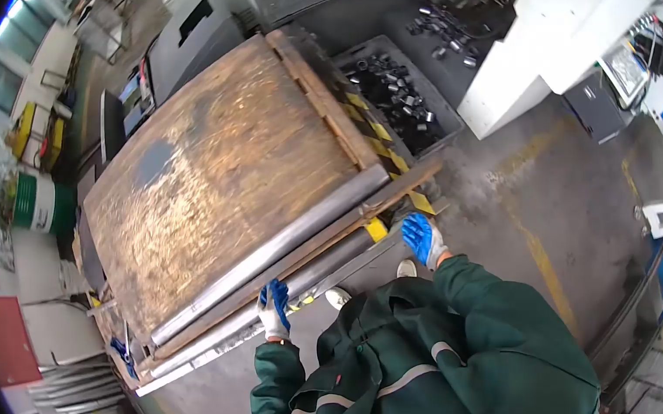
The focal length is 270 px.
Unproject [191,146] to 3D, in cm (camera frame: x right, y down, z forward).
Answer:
(-49.5, -20.7, 82.6)

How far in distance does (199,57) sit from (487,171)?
1.628 meters

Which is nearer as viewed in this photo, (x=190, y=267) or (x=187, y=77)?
(x=190, y=267)

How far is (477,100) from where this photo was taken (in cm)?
100.4

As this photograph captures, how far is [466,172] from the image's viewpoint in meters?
1.374

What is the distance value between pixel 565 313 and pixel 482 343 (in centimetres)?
164.1

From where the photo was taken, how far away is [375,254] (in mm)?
818

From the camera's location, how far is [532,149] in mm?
1312

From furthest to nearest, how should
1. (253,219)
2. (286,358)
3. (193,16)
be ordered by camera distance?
(193,16) → (253,219) → (286,358)

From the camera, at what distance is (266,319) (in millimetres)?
541

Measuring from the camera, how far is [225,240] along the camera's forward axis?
2.602 ft

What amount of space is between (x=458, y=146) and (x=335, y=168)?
3.344 feet

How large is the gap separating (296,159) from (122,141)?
1.120 metres

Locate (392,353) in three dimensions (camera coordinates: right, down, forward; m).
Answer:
(0.089, 0.229, 0.365)

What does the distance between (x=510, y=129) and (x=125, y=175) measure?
6.563 ft

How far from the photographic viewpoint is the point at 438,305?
1.658ft

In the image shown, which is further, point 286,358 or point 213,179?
point 213,179

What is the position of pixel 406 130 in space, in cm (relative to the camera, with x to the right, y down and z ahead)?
(41.1, -43.6, 141.7)

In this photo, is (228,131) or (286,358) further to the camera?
(228,131)

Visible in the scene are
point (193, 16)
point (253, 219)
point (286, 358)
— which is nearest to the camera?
point (286, 358)

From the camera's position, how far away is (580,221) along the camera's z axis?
119.5 centimetres

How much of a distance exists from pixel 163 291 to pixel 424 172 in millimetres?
966

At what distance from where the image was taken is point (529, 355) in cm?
16.7
